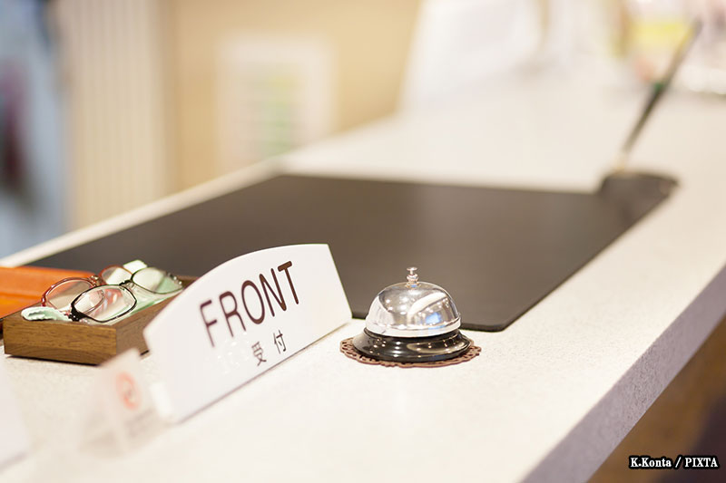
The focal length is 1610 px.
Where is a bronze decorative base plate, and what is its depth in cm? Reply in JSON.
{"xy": [371, 361], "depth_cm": 123.0}
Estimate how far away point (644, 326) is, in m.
1.332
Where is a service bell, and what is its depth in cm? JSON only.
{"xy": [412, 323], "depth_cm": 122.2}
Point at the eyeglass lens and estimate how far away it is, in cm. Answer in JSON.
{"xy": [104, 303], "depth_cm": 123.6}
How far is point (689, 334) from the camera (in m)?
1.394
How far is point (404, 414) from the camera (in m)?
1.131
